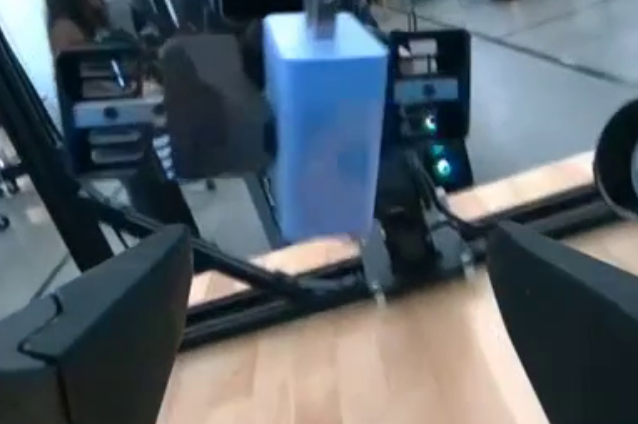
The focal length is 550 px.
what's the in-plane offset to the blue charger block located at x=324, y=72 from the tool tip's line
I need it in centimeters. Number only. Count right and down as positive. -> (-0.3, -2.8)
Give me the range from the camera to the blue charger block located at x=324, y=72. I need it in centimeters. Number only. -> 13.4
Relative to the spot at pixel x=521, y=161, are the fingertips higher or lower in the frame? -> lower
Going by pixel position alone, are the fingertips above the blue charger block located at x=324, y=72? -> no
